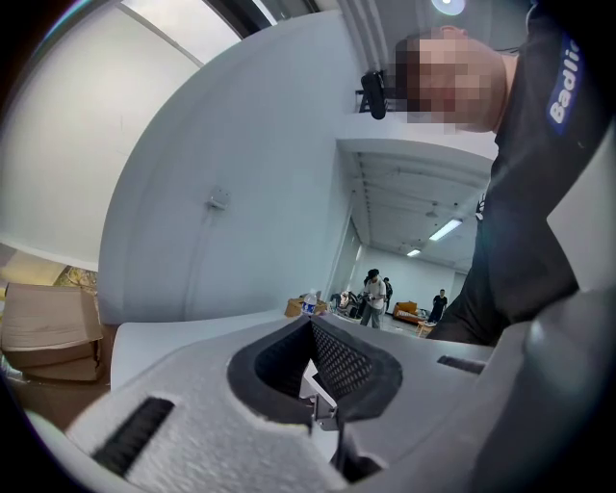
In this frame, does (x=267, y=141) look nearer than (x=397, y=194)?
Yes

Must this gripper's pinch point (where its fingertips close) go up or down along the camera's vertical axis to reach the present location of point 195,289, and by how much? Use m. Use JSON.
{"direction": "down", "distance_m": 0.134}

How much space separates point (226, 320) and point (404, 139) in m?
1.813

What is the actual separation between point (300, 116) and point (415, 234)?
348.0cm

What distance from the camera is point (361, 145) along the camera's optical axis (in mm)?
1231

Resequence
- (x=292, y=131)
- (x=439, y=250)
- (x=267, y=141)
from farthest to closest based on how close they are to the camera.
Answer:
(x=439, y=250), (x=292, y=131), (x=267, y=141)

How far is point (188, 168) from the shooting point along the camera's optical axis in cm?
38.9

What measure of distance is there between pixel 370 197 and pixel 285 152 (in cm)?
209.1

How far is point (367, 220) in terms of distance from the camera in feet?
10.747

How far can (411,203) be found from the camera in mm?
2081

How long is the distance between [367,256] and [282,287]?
13.280 feet

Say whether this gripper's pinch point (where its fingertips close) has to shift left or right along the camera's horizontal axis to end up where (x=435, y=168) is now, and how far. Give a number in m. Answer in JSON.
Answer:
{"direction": "right", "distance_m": 1.478}

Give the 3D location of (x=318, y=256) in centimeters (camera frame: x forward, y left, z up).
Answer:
(154.9, -10.0, -12.4)

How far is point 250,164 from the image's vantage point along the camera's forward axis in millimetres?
612

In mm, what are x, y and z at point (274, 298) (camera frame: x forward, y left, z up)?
(1029, 253, -394)

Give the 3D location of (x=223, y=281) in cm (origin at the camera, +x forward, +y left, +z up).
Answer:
(63.3, 41.1, -17.7)

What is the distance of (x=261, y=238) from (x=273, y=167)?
0.407 meters

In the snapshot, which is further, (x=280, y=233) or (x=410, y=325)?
(x=410, y=325)

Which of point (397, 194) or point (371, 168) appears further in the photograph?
point (397, 194)

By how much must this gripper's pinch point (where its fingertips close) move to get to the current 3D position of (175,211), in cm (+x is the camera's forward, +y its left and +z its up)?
(28.1, 46.7, 17.0)

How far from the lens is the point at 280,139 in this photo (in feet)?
2.347

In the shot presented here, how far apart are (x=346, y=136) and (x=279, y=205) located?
1.057 m

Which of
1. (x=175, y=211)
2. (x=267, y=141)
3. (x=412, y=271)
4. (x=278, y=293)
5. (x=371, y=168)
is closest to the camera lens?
(x=175, y=211)

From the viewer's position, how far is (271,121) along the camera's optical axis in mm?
626

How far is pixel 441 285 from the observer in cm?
366.2

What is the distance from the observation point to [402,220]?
2714mm

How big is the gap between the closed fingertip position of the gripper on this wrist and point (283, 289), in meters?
1.056
